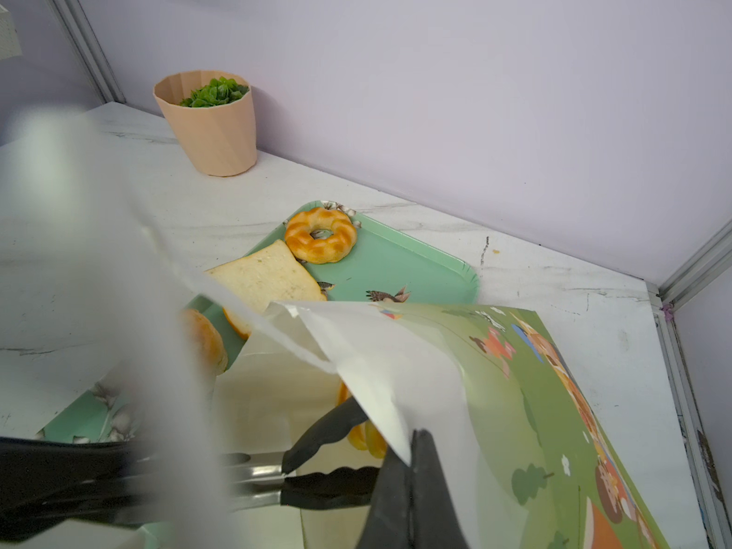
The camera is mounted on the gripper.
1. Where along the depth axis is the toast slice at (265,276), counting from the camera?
40.6 cm
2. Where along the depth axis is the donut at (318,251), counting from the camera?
44.1 cm
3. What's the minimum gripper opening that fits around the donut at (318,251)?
10.1 cm
